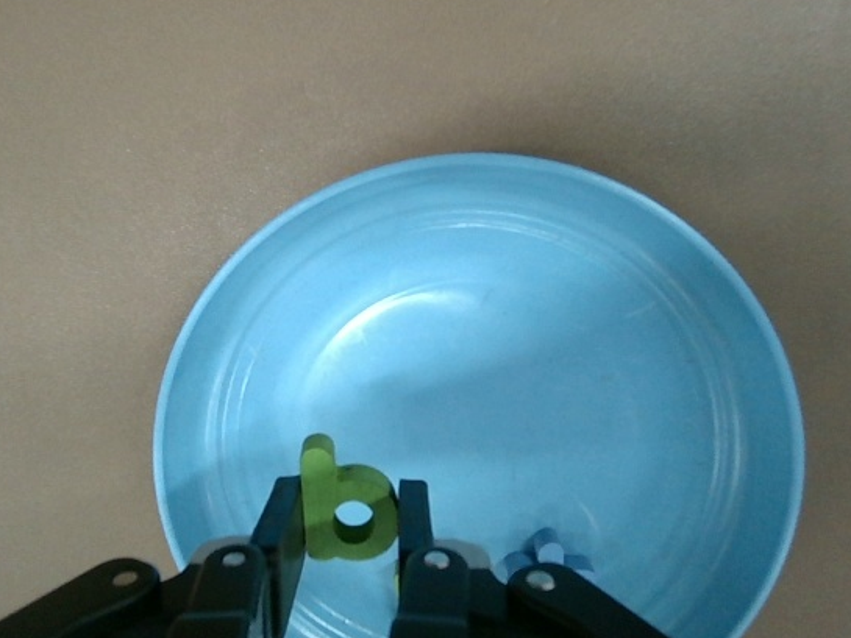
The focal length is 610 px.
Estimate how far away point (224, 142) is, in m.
0.201
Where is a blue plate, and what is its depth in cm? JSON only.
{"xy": [502, 328], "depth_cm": 20.1}
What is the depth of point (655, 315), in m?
0.192
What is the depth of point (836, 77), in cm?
18.4
